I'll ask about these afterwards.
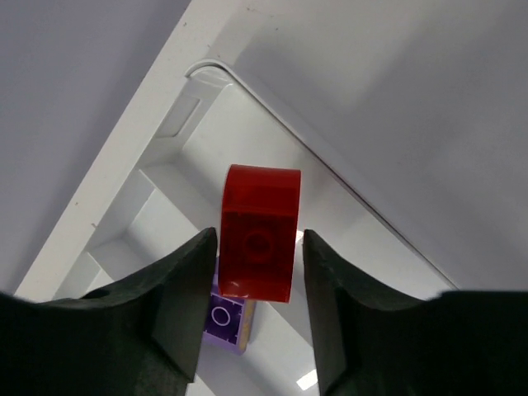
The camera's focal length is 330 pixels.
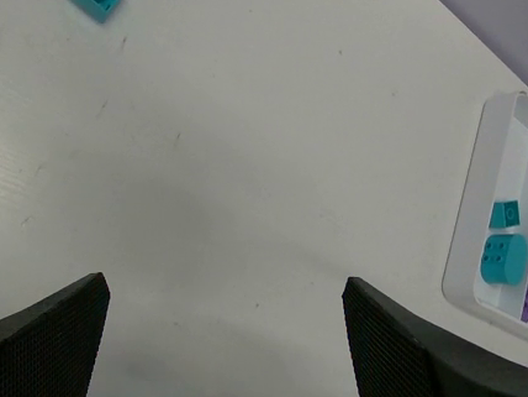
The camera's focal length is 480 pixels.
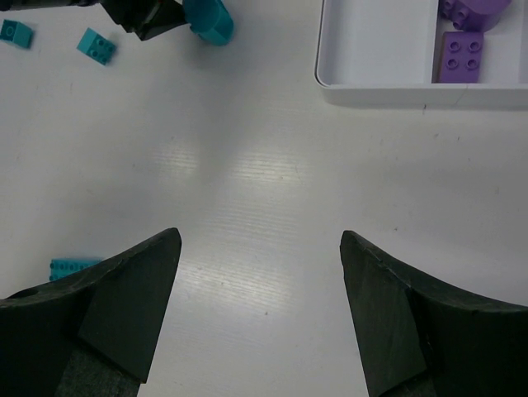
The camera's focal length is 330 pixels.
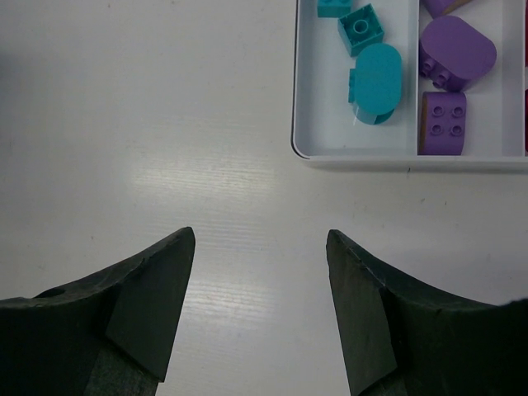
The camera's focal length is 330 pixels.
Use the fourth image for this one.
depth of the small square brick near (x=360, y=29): 30.2 cm.
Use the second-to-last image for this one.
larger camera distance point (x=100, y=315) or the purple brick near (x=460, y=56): The purple brick near (x=460, y=56).
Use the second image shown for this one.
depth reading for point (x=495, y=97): 61.0 cm.
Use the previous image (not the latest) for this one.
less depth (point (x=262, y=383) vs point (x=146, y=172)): Point (x=262, y=383).
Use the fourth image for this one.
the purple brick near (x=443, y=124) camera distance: 27.6 cm.
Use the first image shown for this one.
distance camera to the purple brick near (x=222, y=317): 21.0 cm.
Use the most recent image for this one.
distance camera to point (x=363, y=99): 27.8 cm.
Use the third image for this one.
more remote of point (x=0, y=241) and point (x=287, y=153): Point (x=0, y=241).
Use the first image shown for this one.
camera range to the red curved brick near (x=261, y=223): 13.0 cm.
